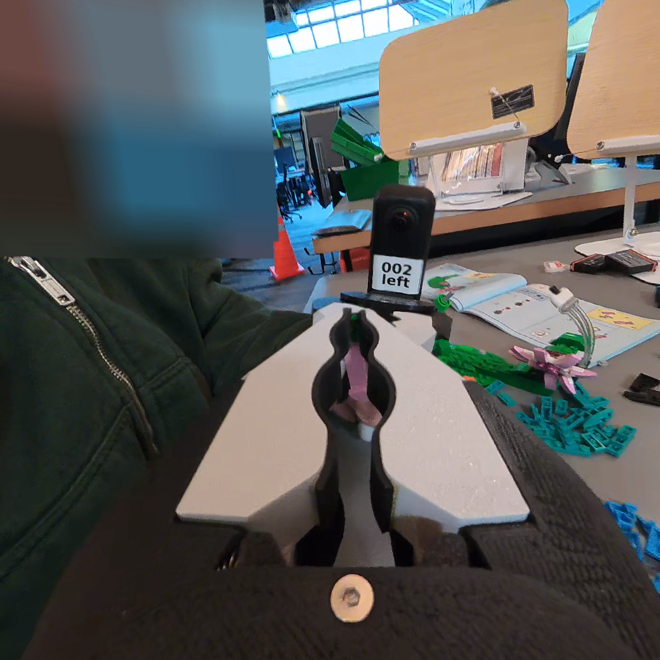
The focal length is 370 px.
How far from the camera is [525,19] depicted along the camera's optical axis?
0.642m

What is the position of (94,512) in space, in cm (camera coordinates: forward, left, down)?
(20.2, 12.5, 9.8)

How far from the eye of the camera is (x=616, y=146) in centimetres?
50.6

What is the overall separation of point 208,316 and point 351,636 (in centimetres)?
39.9

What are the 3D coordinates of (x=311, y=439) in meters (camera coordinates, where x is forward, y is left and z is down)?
(0.079, 0.004, 0.024)

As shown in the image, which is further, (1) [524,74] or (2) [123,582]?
(1) [524,74]

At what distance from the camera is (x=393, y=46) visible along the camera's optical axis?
0.750 m

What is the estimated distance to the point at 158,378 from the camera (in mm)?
267

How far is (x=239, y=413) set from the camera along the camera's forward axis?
0.087 meters

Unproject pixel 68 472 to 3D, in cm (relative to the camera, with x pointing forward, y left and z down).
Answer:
(19.8, 13.4, 7.5)

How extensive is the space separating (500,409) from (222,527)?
0.211 feet

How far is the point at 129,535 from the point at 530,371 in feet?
1.098

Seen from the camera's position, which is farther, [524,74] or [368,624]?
[524,74]

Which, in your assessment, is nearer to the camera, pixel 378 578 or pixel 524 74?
pixel 378 578

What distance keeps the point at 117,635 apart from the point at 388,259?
0.878 feet

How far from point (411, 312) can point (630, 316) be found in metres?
0.325

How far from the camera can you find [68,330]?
0.226 m

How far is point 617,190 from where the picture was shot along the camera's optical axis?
657mm

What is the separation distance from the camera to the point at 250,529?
0.207ft

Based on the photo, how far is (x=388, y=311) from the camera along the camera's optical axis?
0.254 metres

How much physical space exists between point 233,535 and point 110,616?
18 mm
